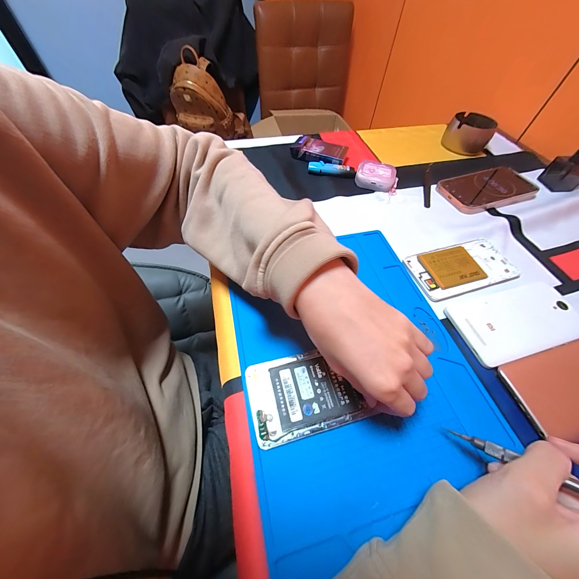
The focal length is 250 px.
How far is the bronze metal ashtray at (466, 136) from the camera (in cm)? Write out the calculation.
Opposite edges: (478, 113), (458, 154)
True size across the view: about 9.7 cm
Apparent size = sqrt((478 - 458)^2 + (154 - 113)^2) = 46 px
Distance = focal length * true size / apparent size = 250 * 9.7 / 46 = 52.7 cm
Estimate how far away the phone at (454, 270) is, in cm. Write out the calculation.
Opposite edges: (416, 284), (507, 259)
True size across the view: about 12.4 cm
Apparent size = sqrt((507 - 416)^2 + (284 - 259)^2) = 94 px
Distance = focal length * true size / apparent size = 250 * 12.4 / 94 = 33.0 cm
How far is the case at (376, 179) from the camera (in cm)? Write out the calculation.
Opposite edges: (356, 172), (397, 180)
True size across the view: about 7.3 cm
Apparent size = sqrt((397 - 356)^2 + (180 - 172)^2) = 42 px
Distance = focal length * true size / apparent size = 250 * 7.3 / 42 = 43.5 cm
